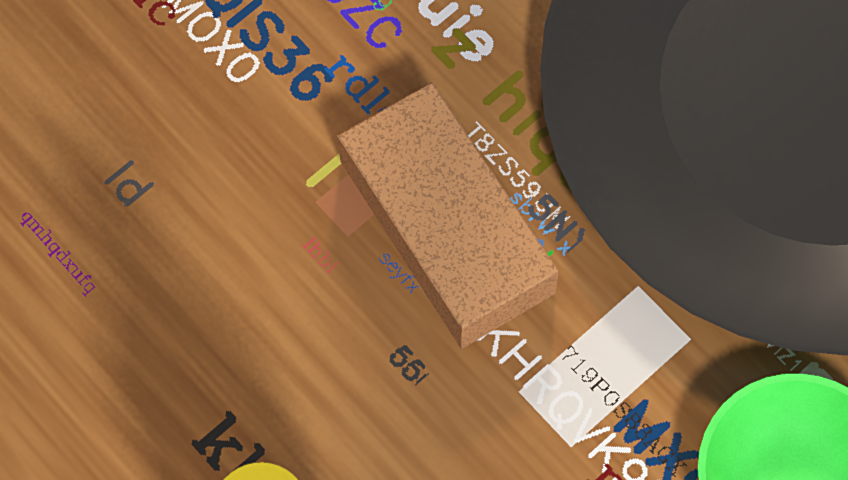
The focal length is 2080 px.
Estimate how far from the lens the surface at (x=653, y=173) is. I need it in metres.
0.918 meters

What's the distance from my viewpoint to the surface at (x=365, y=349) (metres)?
0.902 meters

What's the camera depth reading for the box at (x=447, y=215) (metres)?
0.887 meters

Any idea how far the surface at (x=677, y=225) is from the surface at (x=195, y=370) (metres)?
0.219 meters

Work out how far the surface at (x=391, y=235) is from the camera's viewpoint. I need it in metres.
0.909 meters

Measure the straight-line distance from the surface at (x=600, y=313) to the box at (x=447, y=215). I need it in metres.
0.081 meters

